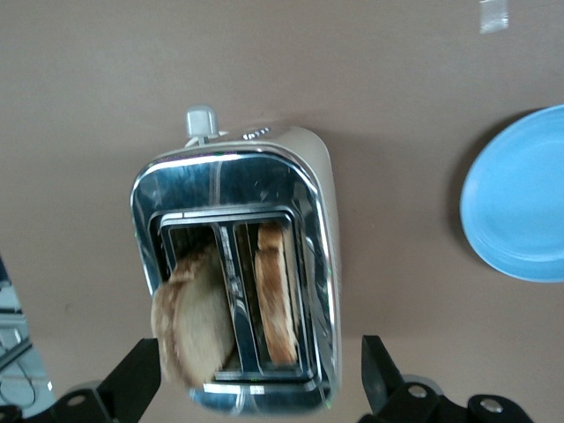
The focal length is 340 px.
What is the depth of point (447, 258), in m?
0.426
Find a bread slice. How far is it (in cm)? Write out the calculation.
Location: (190, 316)
Edges: (180, 260), (202, 384)
Apparent size = √((202 − 180)² + (384 − 260)²) = 126 px
True size ≈ 9.9 cm
Distance from the camera = focal length × true size / apparent size = 340 × 9.9 / 126 = 26.7 cm
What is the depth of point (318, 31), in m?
0.366
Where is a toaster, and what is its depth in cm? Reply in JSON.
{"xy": [235, 181], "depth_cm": 24.0}
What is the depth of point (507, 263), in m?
0.401
